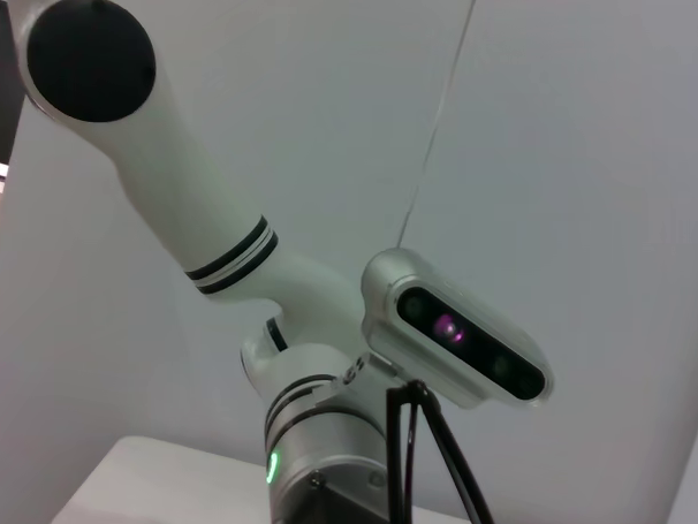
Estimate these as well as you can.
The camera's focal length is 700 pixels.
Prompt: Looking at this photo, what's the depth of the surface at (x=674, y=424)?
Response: Roughly 0.782 meters from the viewpoint.

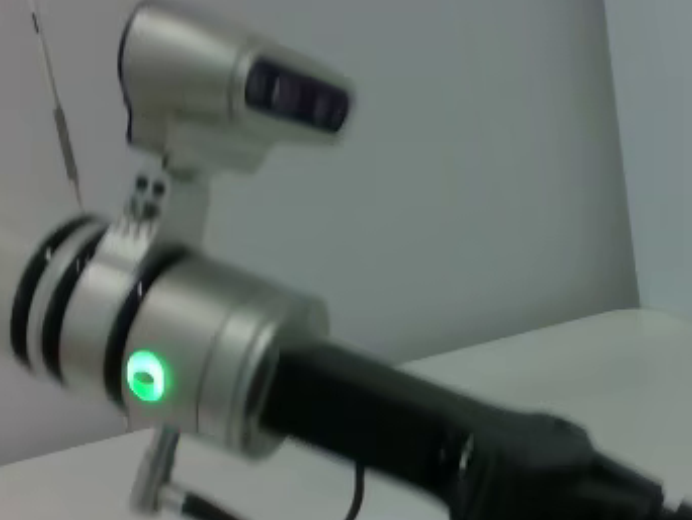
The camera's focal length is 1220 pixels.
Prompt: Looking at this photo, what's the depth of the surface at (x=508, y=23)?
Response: Roughly 0.845 meters from the viewpoint.

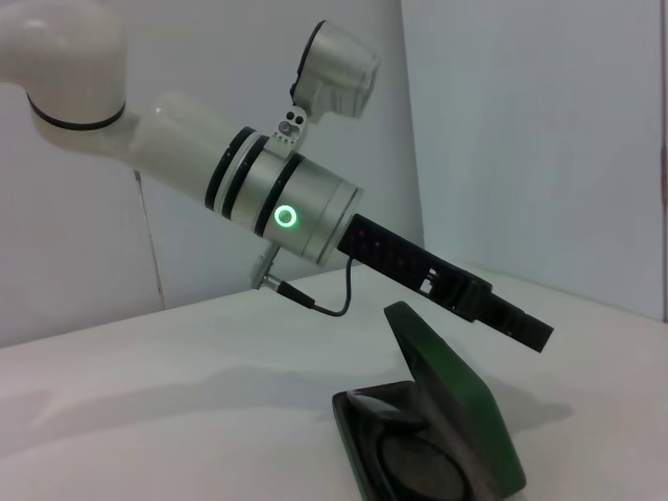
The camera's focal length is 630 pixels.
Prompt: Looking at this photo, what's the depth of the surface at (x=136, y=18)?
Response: Roughly 0.704 meters from the viewpoint.

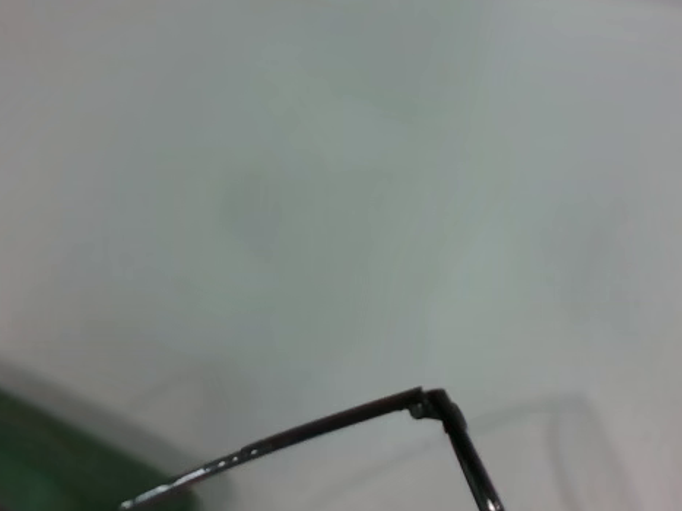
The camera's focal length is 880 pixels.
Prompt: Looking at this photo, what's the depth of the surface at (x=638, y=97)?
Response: Roughly 0.380 meters from the viewpoint.

